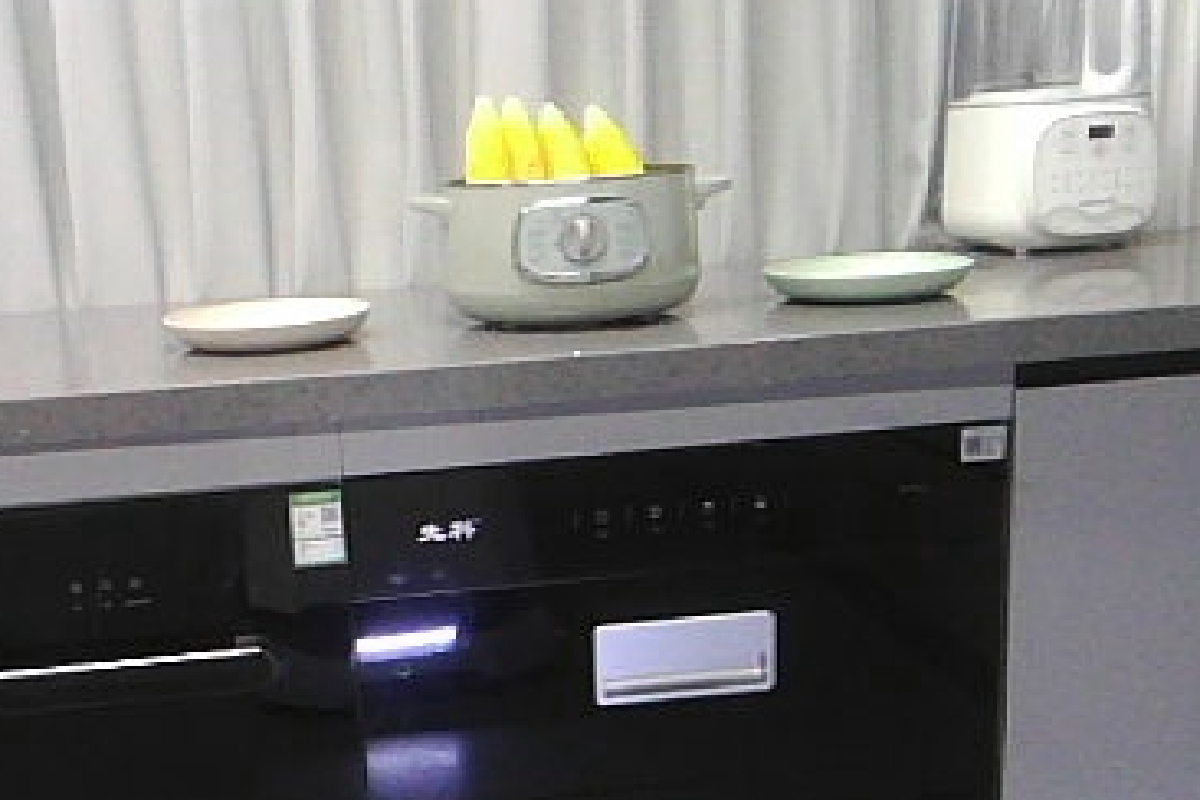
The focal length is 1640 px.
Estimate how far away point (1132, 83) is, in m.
1.819
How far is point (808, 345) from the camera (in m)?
1.370
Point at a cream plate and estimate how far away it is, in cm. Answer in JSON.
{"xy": [270, 322], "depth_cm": 147.4}
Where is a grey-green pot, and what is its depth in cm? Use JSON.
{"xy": [565, 244], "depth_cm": 143.4}
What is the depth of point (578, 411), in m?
1.375
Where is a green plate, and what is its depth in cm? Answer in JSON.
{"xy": [863, 280], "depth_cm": 150.2}
